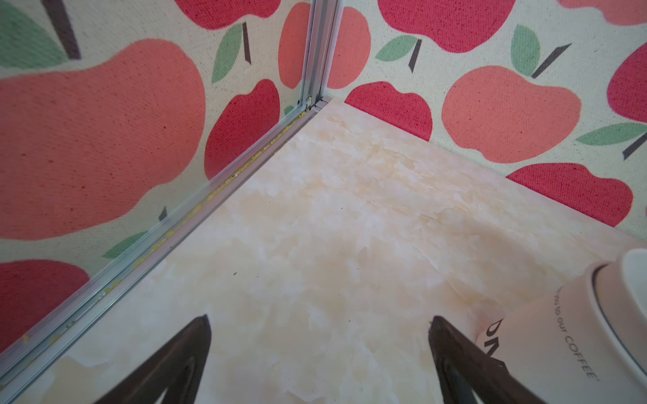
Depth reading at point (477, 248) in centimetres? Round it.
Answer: 28
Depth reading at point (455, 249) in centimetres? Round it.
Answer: 27
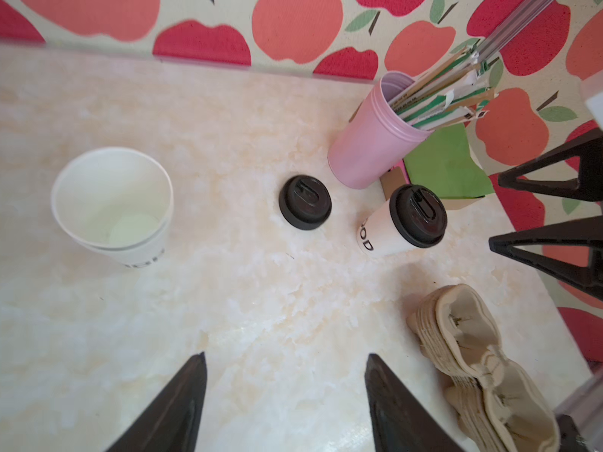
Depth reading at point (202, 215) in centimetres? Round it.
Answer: 36
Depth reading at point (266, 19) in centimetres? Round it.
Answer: 45
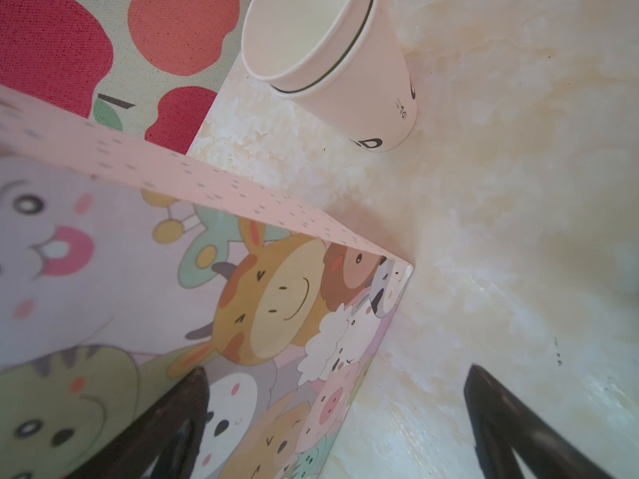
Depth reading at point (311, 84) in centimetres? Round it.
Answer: 15
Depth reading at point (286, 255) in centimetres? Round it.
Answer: 10
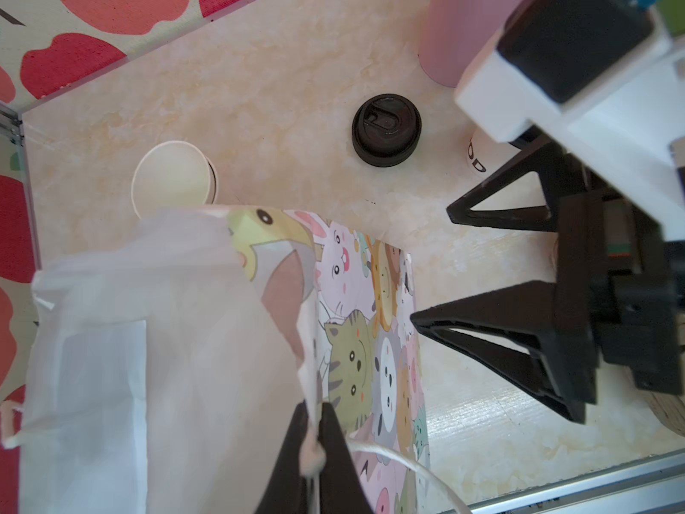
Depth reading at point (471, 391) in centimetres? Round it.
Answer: 36
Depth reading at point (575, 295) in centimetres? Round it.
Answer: 11
